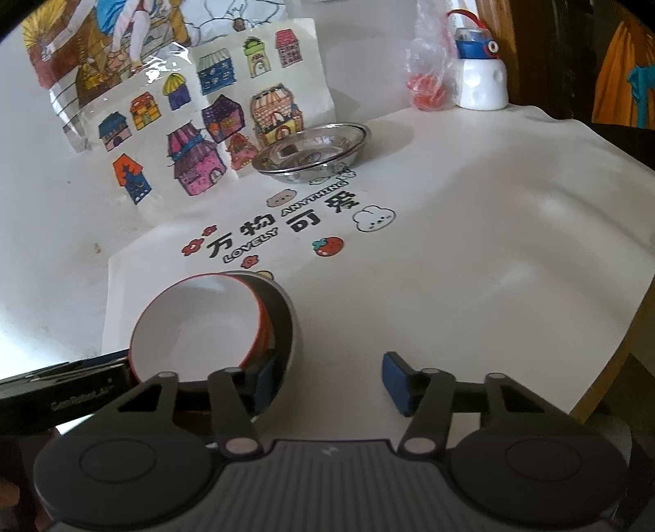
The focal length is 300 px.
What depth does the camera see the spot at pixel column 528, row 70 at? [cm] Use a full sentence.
The depth at the spot at pixel column 528, row 70 is 40.0 cm.
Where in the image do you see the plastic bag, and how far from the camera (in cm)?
column 428, row 60, 38.5 cm
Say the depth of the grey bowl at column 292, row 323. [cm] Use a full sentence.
In camera coordinates, the grey bowl at column 292, row 323 has a depth of 15.2 cm.
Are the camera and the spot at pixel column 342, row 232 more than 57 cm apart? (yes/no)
no
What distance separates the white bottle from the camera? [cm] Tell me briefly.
The depth of the white bottle is 37.6 cm.
